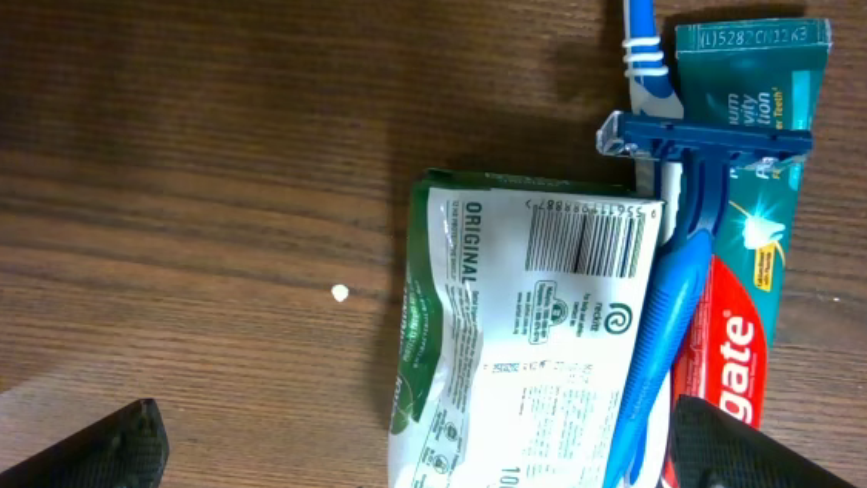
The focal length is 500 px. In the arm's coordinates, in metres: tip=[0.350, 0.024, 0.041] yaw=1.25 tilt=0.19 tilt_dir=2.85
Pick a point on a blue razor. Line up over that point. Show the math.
Blue razor: pixel (712, 148)
Where the gripper would land: (406, 347)
Offset right in the image ≈ 0.066 m
Offset up in the image ≈ 0.051 m
Image right, in the arm's axes = (cos(yaw), sin(yaw)) = (cos(1.25), sin(1.25)) = (0.315, 0.949)
Image up, in the arm's axes = (-sin(yaw), cos(yaw)) = (-0.949, 0.315)
Move = offset right × image right + offset up × image up = 0.066 × (0.315, 0.949) + 0.051 × (-0.949, 0.315) = (-0.028, 0.079) m
Target = tip + move = (0.350, 0.024) + (-0.028, 0.079) = (0.322, 0.103) m
Length of the move = √((-0.028)² + 0.079²) = 0.084 m
Lined up before the move (within 0.02 m)? 0.084 ≥ 0.02, so no
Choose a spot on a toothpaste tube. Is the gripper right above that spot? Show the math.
Toothpaste tube: pixel (750, 62)
Where the gripper would land: (406, 347)
Offset right in the image ≈ 0.082 m
Offset up in the image ≈ 0.070 m
Image right, in the arm's axes = (cos(yaw), sin(yaw)) = (cos(1.25), sin(1.25)) = (0.315, 0.949)
Image up, in the arm's axes = (-sin(yaw), cos(yaw)) = (-0.949, 0.315)
Move = offset right × image right + offset up × image up = 0.082 × (0.315, 0.949) + 0.070 × (-0.949, 0.315) = (-0.041, 0.100) m
Target = tip + move = (0.350, 0.024) + (-0.041, 0.100) = (0.309, 0.124) m
Length of the move = √((-0.041)² + 0.100²) = 0.108 m
Lined up (within 0.02 m)? 0.108 ≥ 0.02, so no
